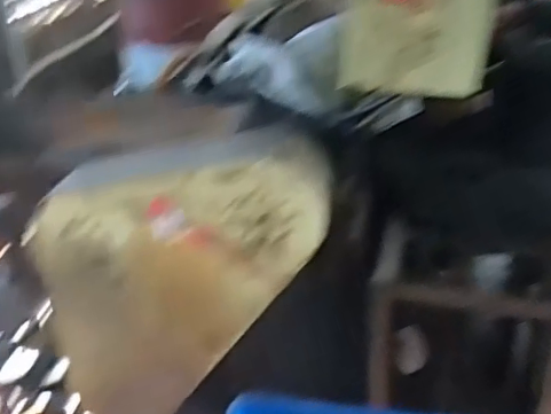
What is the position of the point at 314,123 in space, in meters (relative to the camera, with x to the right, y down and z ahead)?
(0.070, -0.154, 1.224)

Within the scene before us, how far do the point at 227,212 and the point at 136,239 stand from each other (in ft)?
0.68

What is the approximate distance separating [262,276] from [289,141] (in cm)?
26.0

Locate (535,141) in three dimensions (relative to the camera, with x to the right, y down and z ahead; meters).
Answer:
(0.671, -0.168, 1.790)

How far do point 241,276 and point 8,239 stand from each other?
1.04 metres

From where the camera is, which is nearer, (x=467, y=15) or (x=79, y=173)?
(x=467, y=15)

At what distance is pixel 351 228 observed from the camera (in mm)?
1309

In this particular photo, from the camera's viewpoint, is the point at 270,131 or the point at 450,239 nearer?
the point at 270,131

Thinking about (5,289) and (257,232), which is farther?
(5,289)

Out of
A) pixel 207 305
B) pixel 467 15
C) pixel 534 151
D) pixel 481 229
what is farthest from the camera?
pixel 481 229

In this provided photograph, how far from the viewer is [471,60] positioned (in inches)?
40.14

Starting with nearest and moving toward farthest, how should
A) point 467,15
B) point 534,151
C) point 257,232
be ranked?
1. point 467,15
2. point 257,232
3. point 534,151

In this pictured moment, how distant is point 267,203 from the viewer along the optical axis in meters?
1.15

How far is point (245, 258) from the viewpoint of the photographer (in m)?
1.21

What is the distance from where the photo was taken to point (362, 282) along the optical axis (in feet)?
4.46

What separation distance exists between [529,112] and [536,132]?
5.4 centimetres

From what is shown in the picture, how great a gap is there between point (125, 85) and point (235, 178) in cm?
109.6

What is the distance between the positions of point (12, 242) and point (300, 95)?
3.615 feet

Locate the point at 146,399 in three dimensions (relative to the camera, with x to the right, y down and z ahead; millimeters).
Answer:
(-298, 444, 1464)

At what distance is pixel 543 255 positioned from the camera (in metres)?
1.94

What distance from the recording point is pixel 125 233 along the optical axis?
1260 mm

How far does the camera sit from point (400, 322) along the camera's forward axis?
1312mm

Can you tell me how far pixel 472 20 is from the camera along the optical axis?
0.99 m
